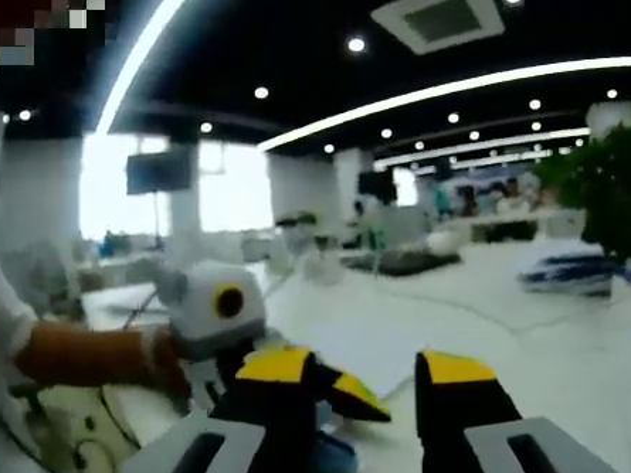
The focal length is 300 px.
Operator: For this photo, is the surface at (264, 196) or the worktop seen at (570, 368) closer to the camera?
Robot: worktop seen at (570, 368)
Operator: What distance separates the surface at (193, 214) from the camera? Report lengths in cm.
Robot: 460
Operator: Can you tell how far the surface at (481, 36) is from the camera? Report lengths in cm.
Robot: 216
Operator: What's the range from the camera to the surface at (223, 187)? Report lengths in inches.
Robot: 198
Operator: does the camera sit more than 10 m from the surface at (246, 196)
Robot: nope
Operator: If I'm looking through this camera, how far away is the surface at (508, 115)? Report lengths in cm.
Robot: 438
